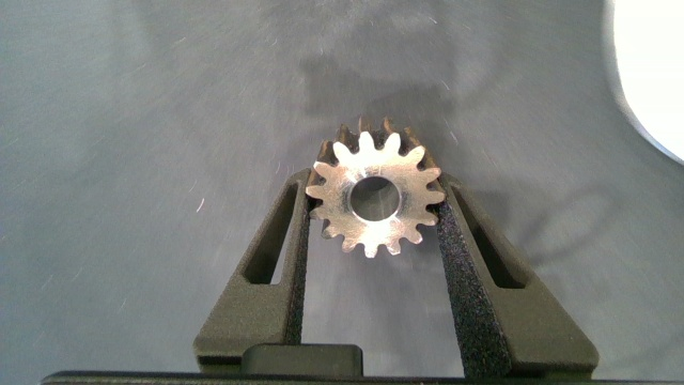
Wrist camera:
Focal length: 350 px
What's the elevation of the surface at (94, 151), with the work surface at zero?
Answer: 0.0 inches
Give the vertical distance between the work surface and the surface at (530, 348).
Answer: 3.9 inches
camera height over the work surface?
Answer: 6.0 inches
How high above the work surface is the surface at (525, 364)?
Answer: 4.0 inches
